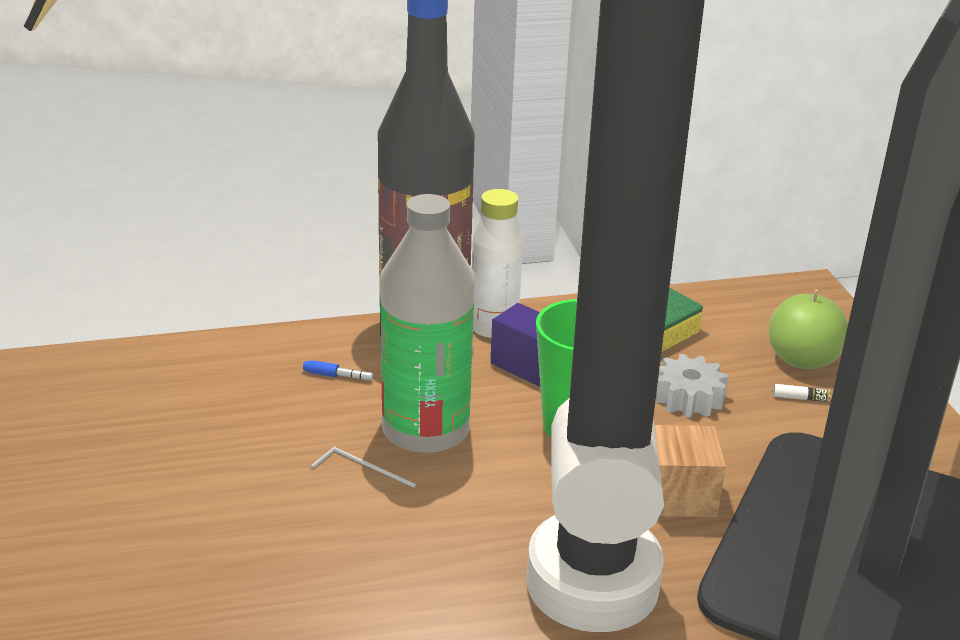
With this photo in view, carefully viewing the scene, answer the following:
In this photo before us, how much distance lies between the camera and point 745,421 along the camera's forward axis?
3.314 feet

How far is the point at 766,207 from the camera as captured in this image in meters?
2.56

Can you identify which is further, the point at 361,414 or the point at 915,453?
the point at 361,414

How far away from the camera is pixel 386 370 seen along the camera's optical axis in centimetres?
94.4

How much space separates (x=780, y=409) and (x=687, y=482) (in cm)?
16.6

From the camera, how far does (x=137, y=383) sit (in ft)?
3.37

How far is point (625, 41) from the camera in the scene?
0.62 metres

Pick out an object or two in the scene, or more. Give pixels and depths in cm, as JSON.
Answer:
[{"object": "battery", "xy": [801, 393], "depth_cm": 103.1}, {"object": "plug", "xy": [334, 370], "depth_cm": 103.6}]

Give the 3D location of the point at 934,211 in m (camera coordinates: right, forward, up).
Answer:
(0.216, 0.608, 0.051)

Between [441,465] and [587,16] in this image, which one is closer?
[441,465]

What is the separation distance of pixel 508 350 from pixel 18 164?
7.578 feet

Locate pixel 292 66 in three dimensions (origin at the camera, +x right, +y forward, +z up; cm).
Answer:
(-50.9, 348.1, 68.8)

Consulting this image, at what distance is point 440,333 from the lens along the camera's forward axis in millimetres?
909

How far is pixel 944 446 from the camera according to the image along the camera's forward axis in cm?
99.1

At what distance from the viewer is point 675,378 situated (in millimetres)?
1019

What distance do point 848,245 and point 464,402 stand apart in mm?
1877

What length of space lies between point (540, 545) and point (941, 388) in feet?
0.88

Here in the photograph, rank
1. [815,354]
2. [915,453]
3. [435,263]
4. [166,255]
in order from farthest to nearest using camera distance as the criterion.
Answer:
[166,255], [815,354], [435,263], [915,453]
